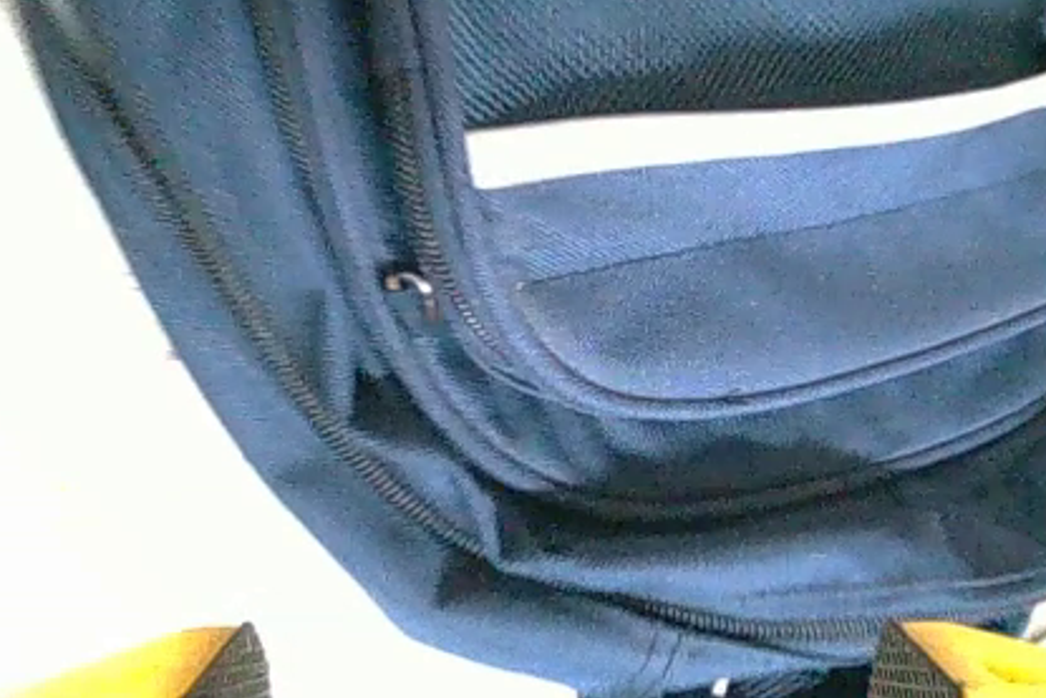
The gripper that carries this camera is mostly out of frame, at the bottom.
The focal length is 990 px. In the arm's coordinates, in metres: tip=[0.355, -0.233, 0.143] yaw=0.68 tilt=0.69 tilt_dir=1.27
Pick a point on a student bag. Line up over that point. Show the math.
Student bag: at (747, 210)
Spot straight below the gripper: (248, 462)
Offset right in the picture ≈ 0.090 m
Offset up in the picture ≈ 0.044 m
Picture right, in the arm's axes = (cos(yaw), sin(yaw)) = (cos(0.68), sin(0.68)) = (0.778, 0.629)
Picture up, in the arm's axes = (-sin(yaw), cos(yaw)) = (-0.629, 0.778)
Move = offset right · picture right + offset up · picture up = 0.090 · (0.778, 0.629) + 0.044 · (-0.629, 0.778) = (0.042, 0.091) m
Goal = tip + move = (0.355, -0.233) + (0.042, 0.091) = (0.397, -0.142) m
Distance to move = √(0.042² + 0.091²) = 0.100 m
Already lined up (within 0.02 m)? 0.100 ≥ 0.02, so no
